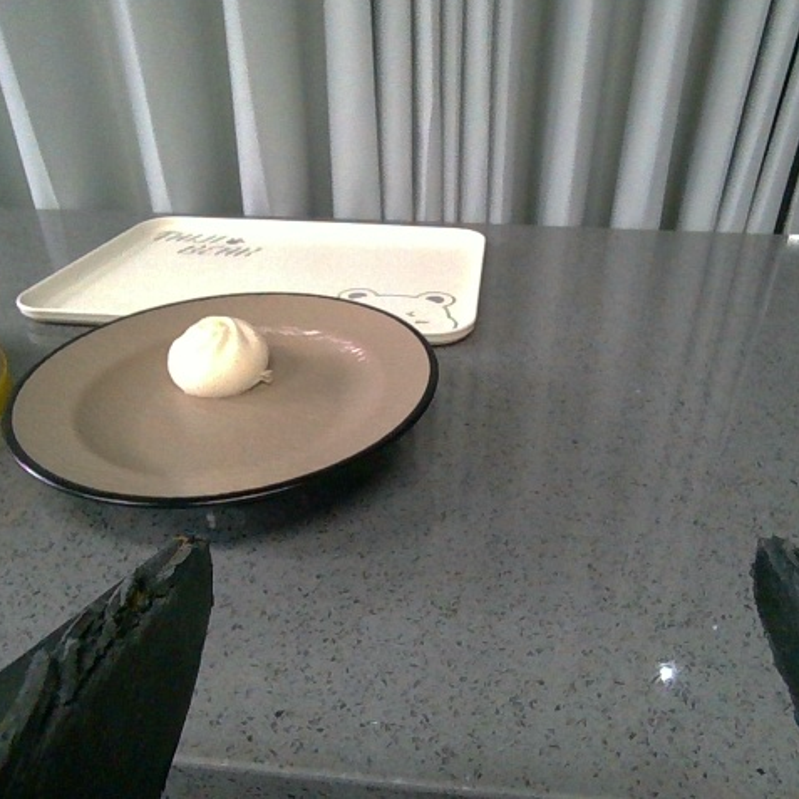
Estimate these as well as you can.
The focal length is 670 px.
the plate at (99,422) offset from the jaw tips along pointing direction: 23 centimetres
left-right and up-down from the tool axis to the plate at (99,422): left 18 centimetres, down 12 centimetres
